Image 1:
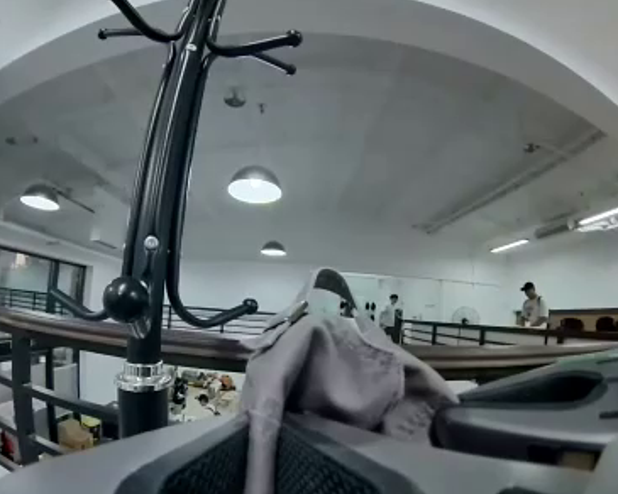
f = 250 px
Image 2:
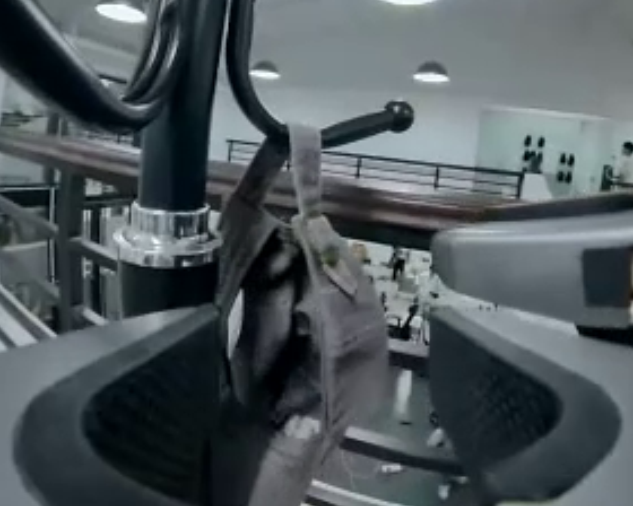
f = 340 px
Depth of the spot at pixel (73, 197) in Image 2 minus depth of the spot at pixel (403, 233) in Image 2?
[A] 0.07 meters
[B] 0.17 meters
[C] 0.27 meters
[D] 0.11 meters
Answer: C
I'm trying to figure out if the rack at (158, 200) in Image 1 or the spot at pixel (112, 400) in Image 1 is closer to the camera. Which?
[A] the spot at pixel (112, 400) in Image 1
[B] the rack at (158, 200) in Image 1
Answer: B
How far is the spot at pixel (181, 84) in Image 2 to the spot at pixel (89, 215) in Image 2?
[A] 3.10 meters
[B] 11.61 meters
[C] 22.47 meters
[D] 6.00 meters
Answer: D
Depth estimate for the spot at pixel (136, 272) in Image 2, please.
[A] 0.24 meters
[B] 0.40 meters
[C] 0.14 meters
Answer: C
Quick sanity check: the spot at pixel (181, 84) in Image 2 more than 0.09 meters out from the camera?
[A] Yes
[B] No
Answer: A
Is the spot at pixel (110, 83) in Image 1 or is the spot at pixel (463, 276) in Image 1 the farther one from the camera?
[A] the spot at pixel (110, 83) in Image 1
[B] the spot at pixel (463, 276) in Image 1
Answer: B
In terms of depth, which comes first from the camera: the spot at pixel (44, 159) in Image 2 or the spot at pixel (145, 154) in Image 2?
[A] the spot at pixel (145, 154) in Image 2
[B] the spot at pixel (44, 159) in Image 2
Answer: A
